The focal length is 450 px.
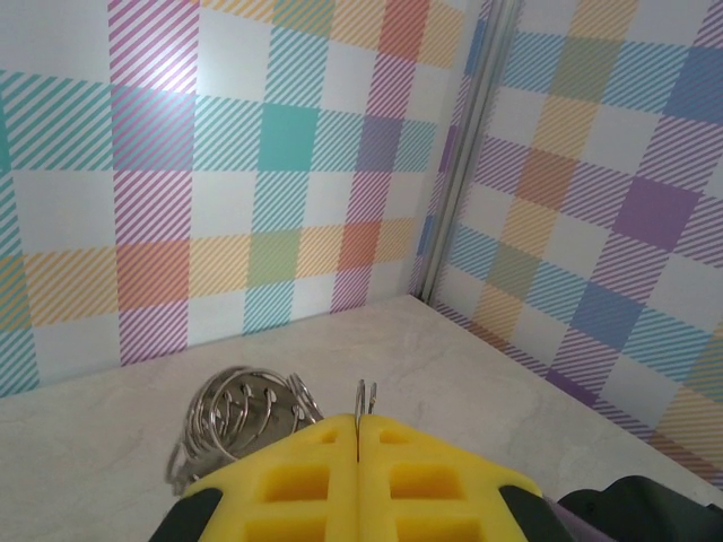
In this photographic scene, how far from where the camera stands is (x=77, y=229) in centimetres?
47.4

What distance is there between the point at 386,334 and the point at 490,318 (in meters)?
0.238

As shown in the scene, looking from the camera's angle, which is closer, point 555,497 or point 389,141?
point 555,497

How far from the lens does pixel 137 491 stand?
1.363 ft

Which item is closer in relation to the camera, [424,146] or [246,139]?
[246,139]

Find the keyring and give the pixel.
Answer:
(362, 399)

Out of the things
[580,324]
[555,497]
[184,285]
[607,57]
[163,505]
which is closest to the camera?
[163,505]

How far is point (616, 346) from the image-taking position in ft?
2.314

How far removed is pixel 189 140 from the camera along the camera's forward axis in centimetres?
51.4

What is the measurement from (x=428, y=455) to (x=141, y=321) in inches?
22.49

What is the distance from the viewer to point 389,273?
2.874ft

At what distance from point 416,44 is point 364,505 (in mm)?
734

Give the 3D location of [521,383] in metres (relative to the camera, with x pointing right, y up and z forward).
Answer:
(0.266, -0.177, 0.706)

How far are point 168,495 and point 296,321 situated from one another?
1.196 ft

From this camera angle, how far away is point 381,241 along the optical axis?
2.685 ft

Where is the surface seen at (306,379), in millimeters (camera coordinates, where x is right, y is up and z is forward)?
(-67, -149, 615)

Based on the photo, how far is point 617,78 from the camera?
25.73 inches

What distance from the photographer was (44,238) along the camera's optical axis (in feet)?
1.498
